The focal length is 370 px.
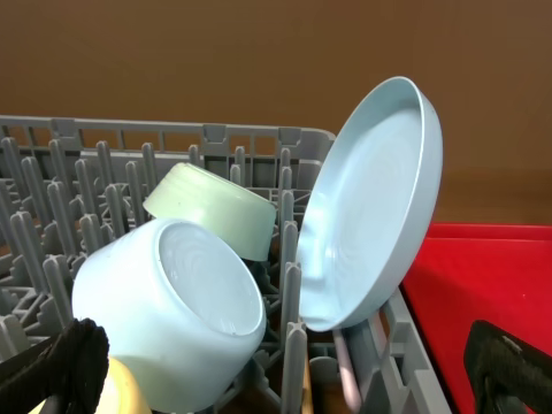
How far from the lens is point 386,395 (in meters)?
0.21

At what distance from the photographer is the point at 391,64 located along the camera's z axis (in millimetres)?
552

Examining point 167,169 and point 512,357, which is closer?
point 512,357

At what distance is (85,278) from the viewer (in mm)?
199

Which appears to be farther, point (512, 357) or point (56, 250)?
point (56, 250)

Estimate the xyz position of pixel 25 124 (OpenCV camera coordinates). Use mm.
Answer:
(-304, -100, 459)

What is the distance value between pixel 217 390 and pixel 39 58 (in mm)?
553

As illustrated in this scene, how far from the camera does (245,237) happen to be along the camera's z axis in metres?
0.29

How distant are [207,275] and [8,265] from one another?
0.24 m

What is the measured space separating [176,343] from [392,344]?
0.371 feet

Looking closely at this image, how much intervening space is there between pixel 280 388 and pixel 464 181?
1.558ft

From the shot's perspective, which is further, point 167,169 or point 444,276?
point 167,169

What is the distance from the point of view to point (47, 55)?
541 millimetres

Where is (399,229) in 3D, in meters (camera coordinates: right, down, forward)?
(0.062, 0.011, 0.184)

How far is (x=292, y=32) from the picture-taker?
1.737 ft

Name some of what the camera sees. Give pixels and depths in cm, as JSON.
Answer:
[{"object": "thin pale handle", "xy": [346, 370], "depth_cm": 24.5}, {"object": "plate", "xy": [372, 207], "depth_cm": 27.6}, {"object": "bowls", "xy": [173, 292], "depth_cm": 18.5}]

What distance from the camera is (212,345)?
0.19 metres

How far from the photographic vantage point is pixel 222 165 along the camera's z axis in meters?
0.49
